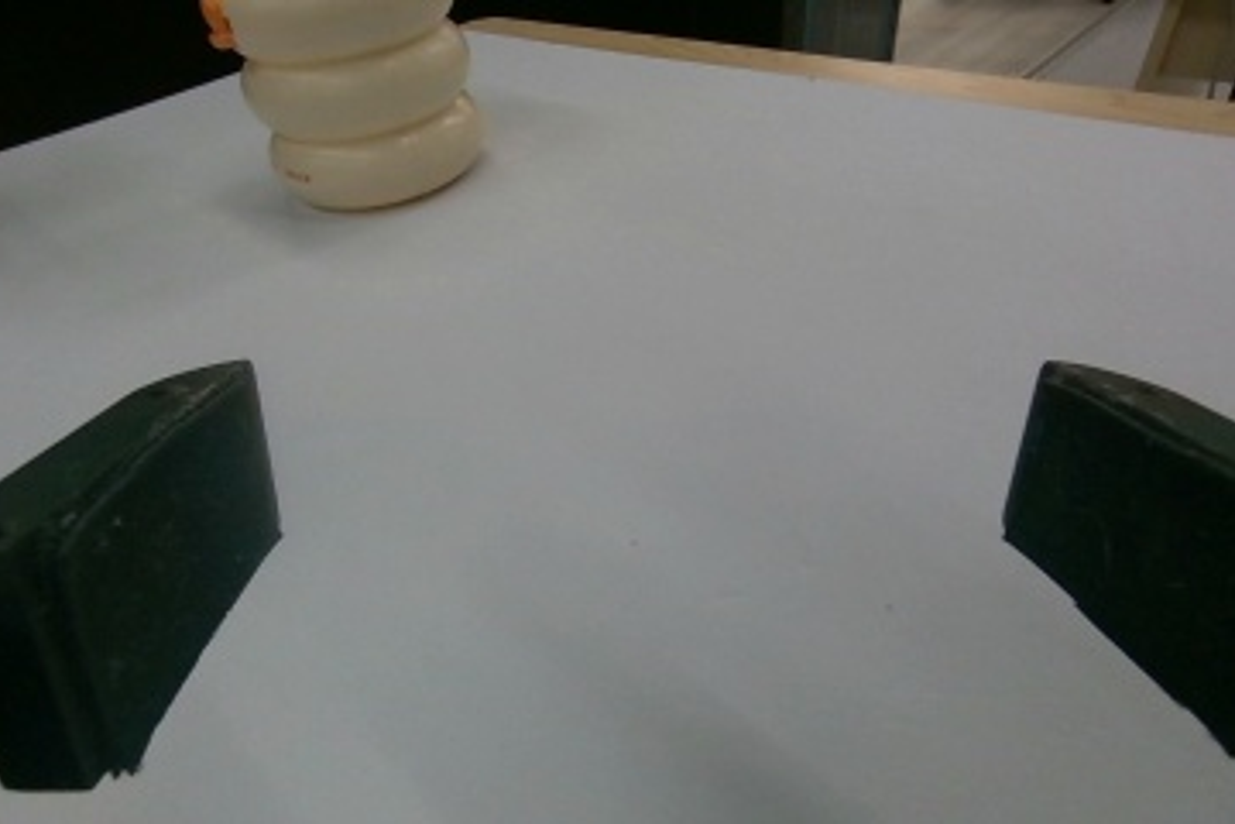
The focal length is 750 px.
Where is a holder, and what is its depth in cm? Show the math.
Location: (355, 90)
Edges: (252, 104), (475, 104)
Size in the image = 475 - 252 = 223 px
True size ~ 9.6 cm
Depth = focal length * true size / size in the image = 750 * 9.6 / 223 = 32.3 cm
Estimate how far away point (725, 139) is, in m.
0.362
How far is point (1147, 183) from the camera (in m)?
0.281
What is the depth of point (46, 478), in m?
0.064
